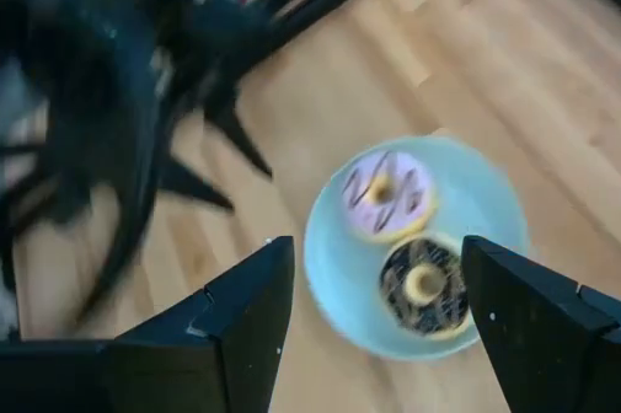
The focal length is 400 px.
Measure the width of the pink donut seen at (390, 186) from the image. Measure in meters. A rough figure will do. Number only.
0.08
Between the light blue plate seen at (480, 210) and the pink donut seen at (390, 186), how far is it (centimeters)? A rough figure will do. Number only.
8
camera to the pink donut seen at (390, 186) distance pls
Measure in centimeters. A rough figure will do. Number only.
35
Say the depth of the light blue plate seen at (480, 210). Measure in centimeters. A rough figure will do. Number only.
34
